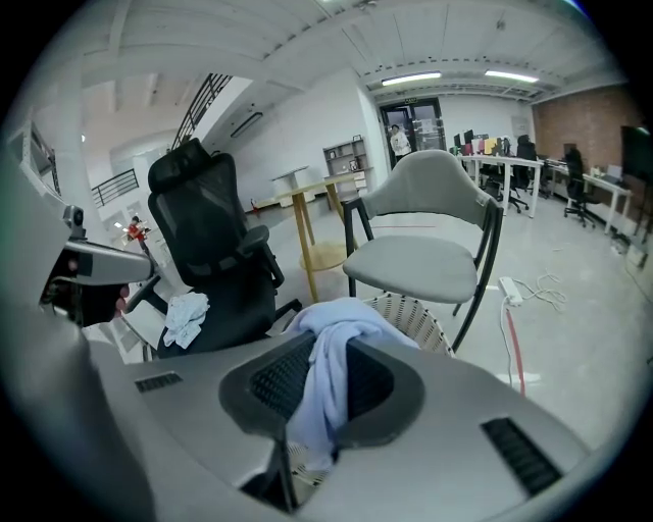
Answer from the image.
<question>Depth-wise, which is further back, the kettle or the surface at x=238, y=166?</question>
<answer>Kettle not visible.</answer>
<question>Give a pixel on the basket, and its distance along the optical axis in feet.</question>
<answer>x=416, y=318, 1.2 ft</answer>
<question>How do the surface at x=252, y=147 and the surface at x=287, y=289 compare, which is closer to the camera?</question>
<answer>The surface at x=287, y=289.</answer>
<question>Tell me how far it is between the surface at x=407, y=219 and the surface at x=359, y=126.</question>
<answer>~6.7 ft.</answer>
